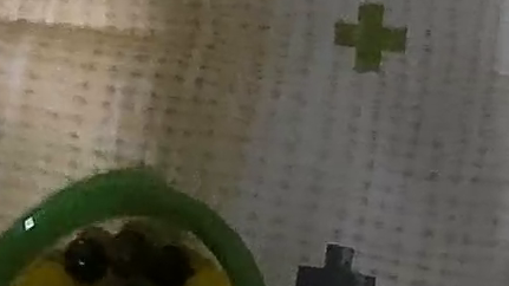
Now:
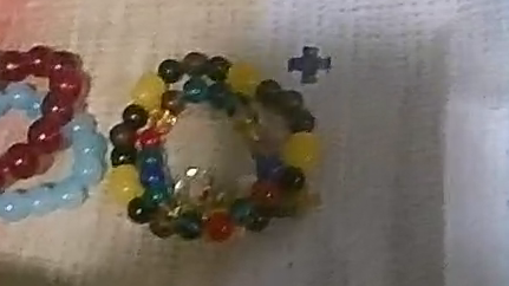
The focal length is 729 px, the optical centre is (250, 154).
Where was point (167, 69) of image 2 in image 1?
[81, 254]
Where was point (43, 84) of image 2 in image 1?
out of view
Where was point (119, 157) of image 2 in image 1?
out of view
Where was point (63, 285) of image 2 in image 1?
out of view
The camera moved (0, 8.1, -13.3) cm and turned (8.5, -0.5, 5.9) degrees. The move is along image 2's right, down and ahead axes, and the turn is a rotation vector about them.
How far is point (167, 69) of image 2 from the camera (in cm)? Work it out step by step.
In image 1: (81, 254)
Lens distortion: too large to triangulate
Depth ≈ 28.0 cm
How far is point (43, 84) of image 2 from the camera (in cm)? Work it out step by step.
In image 1: out of view, so can't triangulate
Depth ≈ 28.3 cm
